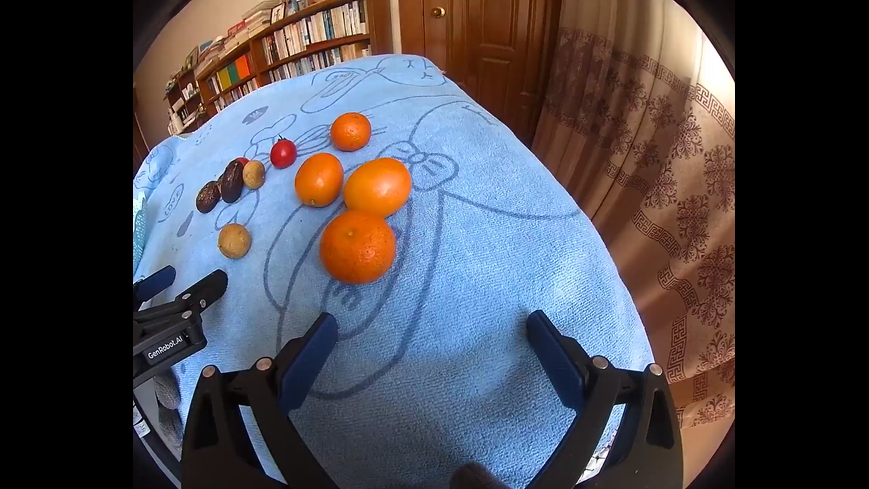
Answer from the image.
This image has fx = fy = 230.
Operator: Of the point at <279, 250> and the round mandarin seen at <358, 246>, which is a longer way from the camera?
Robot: the point at <279, 250>
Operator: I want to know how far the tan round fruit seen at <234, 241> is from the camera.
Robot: 12 cm
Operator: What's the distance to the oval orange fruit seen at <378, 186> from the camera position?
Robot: 12 cm
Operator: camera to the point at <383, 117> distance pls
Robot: 23 cm
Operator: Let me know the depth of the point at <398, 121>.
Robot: 22 cm
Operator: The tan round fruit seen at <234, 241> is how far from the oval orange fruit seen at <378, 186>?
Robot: 11 cm
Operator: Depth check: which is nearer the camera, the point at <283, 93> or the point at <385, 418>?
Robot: the point at <385, 418>
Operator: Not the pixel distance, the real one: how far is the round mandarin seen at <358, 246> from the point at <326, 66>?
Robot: 137 cm
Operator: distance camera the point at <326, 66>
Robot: 87 cm
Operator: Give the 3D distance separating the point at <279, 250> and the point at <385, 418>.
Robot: 12 cm
